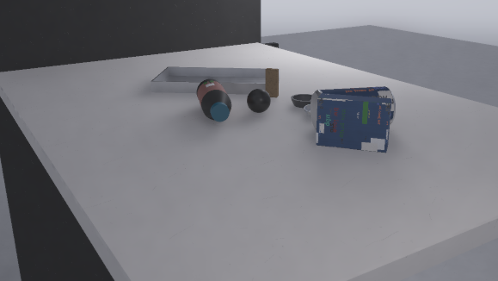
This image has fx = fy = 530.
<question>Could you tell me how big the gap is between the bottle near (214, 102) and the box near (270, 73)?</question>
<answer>9.5 centimeters</answer>
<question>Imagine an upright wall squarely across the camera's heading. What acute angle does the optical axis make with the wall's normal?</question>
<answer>20 degrees</answer>
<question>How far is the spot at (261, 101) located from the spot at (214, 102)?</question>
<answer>9.1 centimeters</answer>
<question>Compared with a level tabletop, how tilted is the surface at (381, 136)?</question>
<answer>90 degrees</answer>
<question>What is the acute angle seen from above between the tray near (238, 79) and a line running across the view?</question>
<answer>6 degrees</answer>
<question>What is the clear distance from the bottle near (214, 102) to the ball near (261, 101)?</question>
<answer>3.2 centimeters</answer>
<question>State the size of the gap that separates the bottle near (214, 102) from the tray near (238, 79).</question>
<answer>7.4 centimeters</answer>
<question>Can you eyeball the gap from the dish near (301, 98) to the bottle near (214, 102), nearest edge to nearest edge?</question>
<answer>12.1 centimeters</answer>
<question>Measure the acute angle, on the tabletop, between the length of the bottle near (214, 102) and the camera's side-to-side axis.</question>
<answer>79 degrees</answer>
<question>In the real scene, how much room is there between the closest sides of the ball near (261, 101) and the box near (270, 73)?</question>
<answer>8.0 centimeters</answer>
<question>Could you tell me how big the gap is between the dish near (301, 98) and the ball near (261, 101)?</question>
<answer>4.9 centimeters</answer>
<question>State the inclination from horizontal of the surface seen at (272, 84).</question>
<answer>90 degrees</answer>
